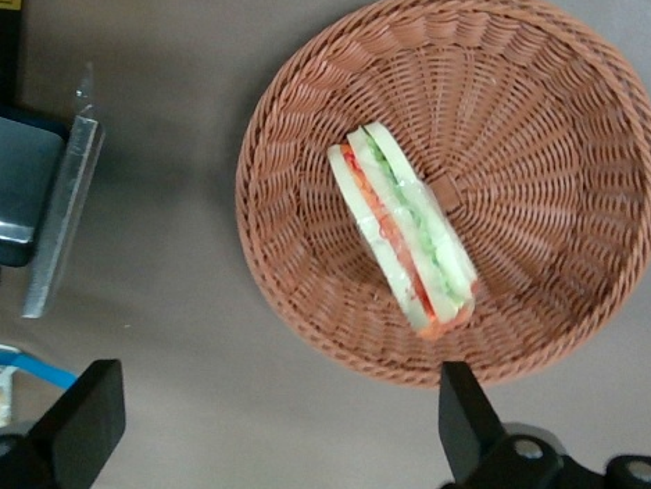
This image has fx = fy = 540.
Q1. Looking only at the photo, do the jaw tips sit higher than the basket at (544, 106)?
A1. No.

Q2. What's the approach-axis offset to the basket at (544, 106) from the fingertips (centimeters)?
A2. 23.6 centimeters.

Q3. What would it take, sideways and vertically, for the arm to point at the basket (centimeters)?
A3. Right: 17.0 centimeters, then up: 7.9 centimeters.

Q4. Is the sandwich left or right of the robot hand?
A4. Right.

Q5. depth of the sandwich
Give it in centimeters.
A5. 34.2 centimeters.

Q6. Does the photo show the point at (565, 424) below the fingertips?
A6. Yes.

